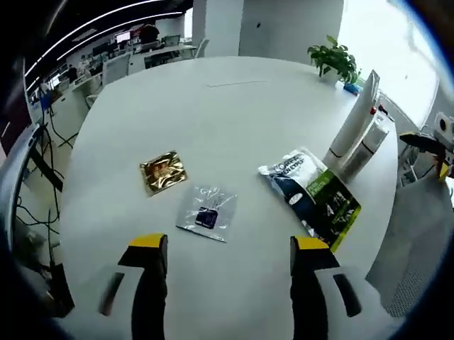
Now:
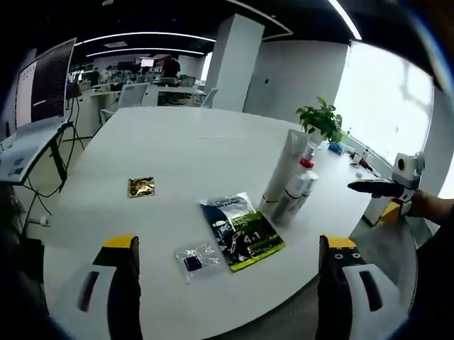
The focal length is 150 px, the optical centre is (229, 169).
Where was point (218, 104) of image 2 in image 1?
[211, 54]
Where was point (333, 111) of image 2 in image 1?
[346, 51]
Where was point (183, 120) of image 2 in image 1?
[185, 72]
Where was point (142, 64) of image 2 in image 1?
[119, 40]
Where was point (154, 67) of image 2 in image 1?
[132, 39]
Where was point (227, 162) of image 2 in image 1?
[263, 109]
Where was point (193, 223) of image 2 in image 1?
[263, 207]
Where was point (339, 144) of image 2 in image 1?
[354, 85]
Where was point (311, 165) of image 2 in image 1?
[375, 112]
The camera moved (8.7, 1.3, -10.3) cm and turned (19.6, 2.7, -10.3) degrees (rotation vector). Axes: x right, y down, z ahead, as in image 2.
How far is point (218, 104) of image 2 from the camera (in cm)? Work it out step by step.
Same point in image 1: (211, 54)
Lens distortion: too large to triangulate
Depth by eye ≈ 290.4 cm
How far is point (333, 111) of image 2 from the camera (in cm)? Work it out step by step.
Same point in image 1: (346, 51)
Lens distortion: too large to triangulate
Depth by eye ≈ 86.7 cm
